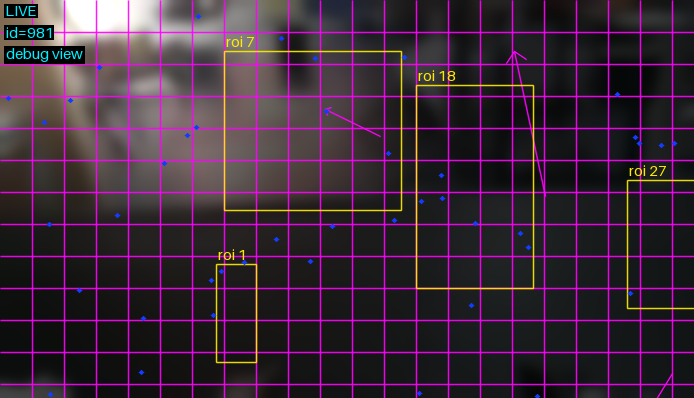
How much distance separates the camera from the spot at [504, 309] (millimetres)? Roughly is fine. 422
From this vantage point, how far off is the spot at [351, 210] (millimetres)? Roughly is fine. 602
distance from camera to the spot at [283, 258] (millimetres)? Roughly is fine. 526
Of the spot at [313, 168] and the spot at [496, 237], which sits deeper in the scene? spot at [313, 168]
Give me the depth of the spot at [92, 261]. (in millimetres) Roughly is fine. 560
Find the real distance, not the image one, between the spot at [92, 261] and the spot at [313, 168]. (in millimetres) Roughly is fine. 2748
